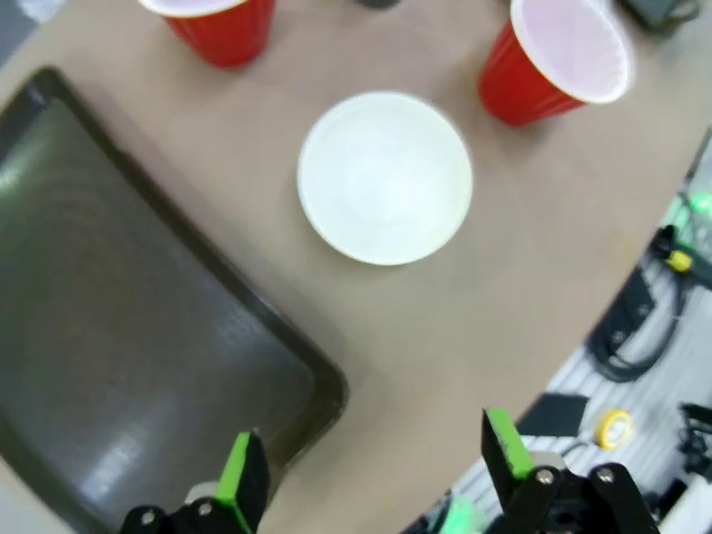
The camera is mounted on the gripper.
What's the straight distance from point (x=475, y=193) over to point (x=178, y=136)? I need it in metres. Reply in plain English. Taking depth into account, point (x=475, y=193) and point (x=178, y=136) are 0.227 m apart.
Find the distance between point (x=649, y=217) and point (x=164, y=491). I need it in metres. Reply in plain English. As the crow flies, point (x=649, y=217) to point (x=164, y=491) is 0.485 m.
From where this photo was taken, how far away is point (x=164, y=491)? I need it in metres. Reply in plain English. The camera depth at point (x=164, y=491) is 0.270 m.
